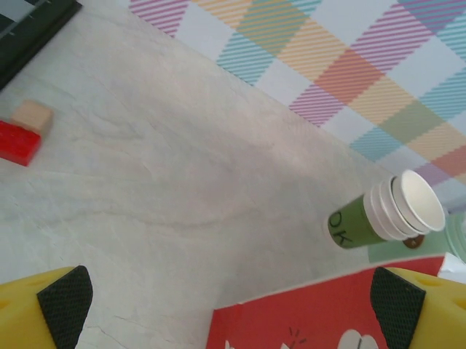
How big is the gap between the gripper tips and the wooden cube at (x=33, y=116)? I'd put it at 31.3 cm.
